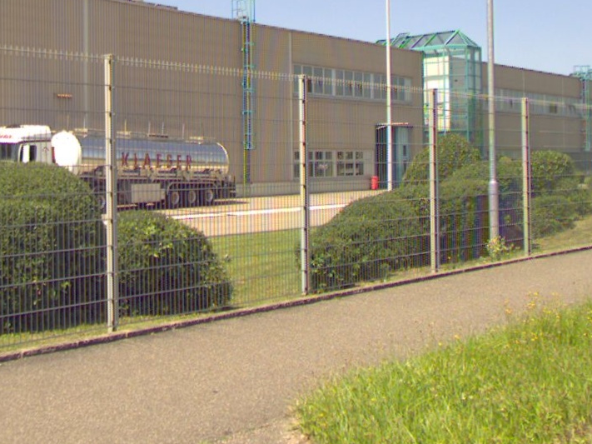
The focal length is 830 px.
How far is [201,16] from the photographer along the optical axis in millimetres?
46475

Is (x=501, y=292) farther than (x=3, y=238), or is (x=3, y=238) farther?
(x=501, y=292)

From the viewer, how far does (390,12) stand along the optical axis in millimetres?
26254

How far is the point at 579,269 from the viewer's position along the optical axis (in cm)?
1088

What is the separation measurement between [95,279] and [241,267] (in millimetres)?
6746

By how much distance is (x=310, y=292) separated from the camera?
12.8 m

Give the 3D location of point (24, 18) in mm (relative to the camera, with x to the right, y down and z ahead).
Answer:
(-12352, -9024, 36245)

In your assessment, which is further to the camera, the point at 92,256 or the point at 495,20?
the point at 495,20

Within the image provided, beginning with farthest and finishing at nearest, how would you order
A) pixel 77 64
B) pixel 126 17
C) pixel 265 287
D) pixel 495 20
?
pixel 126 17
pixel 77 64
pixel 265 287
pixel 495 20

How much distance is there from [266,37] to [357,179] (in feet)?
144

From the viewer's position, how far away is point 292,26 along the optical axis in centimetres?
5363

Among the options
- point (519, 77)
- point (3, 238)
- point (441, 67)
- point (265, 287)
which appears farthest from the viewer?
point (519, 77)

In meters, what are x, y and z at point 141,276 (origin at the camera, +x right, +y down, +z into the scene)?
(-1.80, 0.64, 9.75)

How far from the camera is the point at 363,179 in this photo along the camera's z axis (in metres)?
8.99

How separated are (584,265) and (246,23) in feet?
133

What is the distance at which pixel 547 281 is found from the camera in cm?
980

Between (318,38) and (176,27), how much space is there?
13797 mm

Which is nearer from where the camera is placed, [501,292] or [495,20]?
[501,292]

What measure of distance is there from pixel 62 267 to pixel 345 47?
51.5 meters

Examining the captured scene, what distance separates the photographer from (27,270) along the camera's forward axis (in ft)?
27.0

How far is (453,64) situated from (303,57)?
69.9 feet

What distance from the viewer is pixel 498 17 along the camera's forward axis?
11.9m

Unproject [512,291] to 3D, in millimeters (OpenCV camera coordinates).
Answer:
(2035, 630, 9028)
